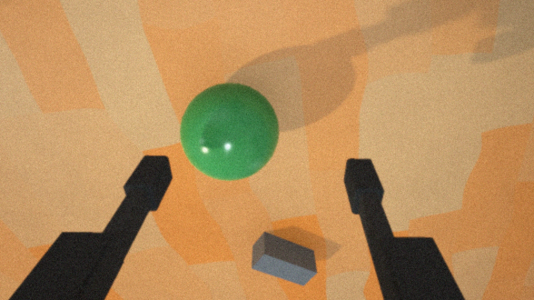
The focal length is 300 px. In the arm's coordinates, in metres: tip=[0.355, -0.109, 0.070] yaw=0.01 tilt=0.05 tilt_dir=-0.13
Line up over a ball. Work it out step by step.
Ball: at (229, 132)
Where the gripper would land: (259, 141)
Offset right in the image ≈ -0.014 m
Offset up in the image ≈ 0.007 m
Image right, in the arm's axes = (cos(yaw), sin(yaw)) = (cos(0.01), sin(0.01)) = (1.000, 0.010)
Image up, in the arm's axes = (-sin(yaw), cos(yaw)) = (-0.010, 1.000)
Move = offset right · image right + offset up · image up = -0.014 · (1.000, 0.010) + 0.007 · (-0.010, 1.000) = (-0.014, 0.007) m
Target = tip + move = (0.355, -0.109) + (-0.014, 0.007) = (0.341, -0.102) m
Distance to move = √((-0.014)² + 0.007²) = 0.016 m
Already lined up (within 0.02 m)? 0.016 < 0.02, so yes
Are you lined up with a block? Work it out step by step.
Block: at (283, 259)
Where the gripper would land: (259, 141)
Offset right in the image ≈ 0.017 m
Offset up in the image ≈ -0.137 m
Image right, in the arm's axes = (cos(yaw), sin(yaw)) = (cos(0.01), sin(0.01)) = (1.000, 0.010)
Image up, in the arm's axes = (-sin(yaw), cos(yaw)) = (-0.010, 1.000)
Move = offset right · image right + offset up · image up = 0.017 · (1.000, 0.010) + (-0.137) · (-0.010, 1.000) = (0.018, -0.137) m
Target = tip + move = (0.355, -0.109) + (0.018, -0.137) = (0.373, -0.246) m
Distance to move = √(0.018² + (-0.137)²) = 0.138 m
Lined up (within 0.02 m)? 0.138 ≥ 0.02, so no
